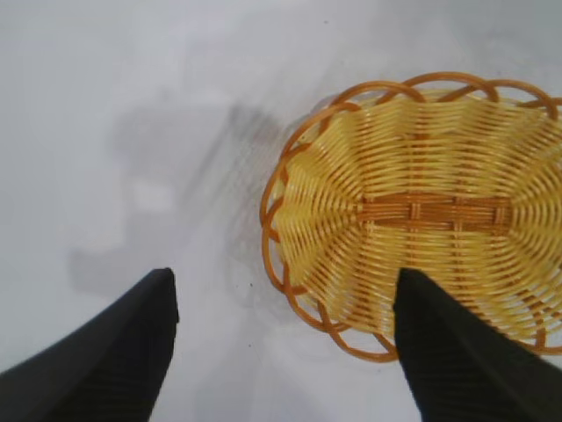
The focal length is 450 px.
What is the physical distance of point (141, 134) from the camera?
9.14 inches

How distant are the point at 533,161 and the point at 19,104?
0.248 m

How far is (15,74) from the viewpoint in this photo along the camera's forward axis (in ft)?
0.746

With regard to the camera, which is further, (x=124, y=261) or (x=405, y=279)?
(x=124, y=261)

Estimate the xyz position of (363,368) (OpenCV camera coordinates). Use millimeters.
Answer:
(42, 93, 251)

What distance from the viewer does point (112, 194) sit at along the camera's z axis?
9.27 inches

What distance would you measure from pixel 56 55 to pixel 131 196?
0.078 m

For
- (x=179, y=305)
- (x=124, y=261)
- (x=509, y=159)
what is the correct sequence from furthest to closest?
(x=124, y=261) → (x=509, y=159) → (x=179, y=305)

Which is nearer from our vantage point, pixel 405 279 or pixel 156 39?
pixel 405 279

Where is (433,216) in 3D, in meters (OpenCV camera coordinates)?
(0.071, 0.008, 0.220)

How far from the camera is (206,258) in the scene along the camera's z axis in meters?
0.241

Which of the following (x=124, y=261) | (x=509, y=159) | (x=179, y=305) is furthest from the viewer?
(x=124, y=261)

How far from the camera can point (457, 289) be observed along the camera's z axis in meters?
0.217

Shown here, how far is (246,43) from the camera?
22.9 centimetres

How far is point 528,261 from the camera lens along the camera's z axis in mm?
212

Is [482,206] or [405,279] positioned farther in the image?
[482,206]

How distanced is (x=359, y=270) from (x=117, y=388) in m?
0.154

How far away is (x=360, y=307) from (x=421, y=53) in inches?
5.05

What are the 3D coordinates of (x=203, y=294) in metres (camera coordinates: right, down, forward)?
(-0.045, 0.051, 0.243)

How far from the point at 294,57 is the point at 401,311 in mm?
160

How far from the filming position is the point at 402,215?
220mm

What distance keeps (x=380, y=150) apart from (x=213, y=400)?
0.162m

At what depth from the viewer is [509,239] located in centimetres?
21.3
